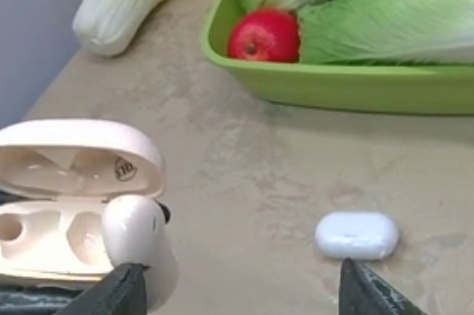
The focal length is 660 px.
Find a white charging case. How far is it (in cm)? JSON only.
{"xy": [70, 165], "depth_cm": 16.9}
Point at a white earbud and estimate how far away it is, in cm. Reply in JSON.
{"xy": [134, 220], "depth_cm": 15.4}
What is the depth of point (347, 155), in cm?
59.4
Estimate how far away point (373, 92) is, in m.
0.568
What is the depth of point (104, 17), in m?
0.785
